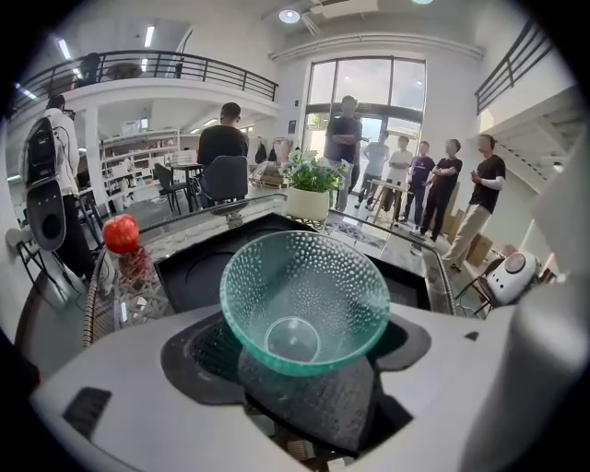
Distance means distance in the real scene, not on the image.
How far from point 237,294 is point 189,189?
186.9cm

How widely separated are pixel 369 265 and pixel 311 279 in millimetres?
43

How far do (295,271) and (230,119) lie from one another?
1.39 m

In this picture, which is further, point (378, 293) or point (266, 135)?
point (266, 135)

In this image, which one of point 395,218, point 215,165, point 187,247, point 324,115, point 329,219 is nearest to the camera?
point 187,247

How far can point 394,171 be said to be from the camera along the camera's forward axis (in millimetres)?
2424

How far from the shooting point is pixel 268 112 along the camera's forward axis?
144.83 inches

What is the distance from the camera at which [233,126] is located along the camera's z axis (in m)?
0.95

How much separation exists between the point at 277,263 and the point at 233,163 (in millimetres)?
1270

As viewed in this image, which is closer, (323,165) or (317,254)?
(317,254)

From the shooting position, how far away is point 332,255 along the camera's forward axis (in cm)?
9.7

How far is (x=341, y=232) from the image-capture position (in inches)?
13.39

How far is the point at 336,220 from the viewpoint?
399 mm

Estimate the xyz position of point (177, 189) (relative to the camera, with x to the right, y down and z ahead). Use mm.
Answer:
(-1698, -654, 1574)

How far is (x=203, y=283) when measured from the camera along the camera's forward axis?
141mm

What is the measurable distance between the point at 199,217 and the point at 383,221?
8.767 ft

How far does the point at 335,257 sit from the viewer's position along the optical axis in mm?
96

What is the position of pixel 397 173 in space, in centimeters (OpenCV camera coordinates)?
(211.0, -128.6, 239.4)

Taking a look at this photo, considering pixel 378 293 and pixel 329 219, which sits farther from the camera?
pixel 329 219

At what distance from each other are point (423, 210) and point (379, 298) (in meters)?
3.42

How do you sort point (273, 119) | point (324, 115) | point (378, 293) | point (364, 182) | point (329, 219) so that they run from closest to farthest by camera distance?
point (378, 293) < point (329, 219) < point (364, 182) < point (324, 115) < point (273, 119)

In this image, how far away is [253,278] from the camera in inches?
3.48

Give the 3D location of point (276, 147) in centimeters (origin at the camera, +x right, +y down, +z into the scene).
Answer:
(-67.1, -288.8, 408.1)
